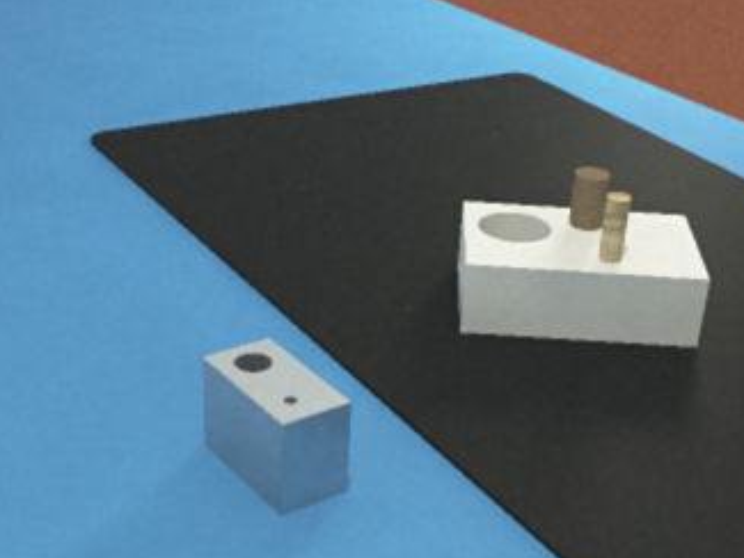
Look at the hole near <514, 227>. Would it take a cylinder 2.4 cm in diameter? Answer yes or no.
Yes
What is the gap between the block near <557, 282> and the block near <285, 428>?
Roughly 12.8 cm
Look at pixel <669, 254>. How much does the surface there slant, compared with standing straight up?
Roughly 90°
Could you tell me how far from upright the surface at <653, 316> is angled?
Roughly 0°
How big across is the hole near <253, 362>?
Roughly 1.6 cm
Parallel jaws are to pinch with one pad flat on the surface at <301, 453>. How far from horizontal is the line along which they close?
Roughly 0°
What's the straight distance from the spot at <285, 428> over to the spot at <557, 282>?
Roughly 20.1 cm
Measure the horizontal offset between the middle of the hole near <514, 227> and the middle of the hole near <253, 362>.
Roughly 20.2 cm
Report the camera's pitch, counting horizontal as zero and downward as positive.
Roughly 26°
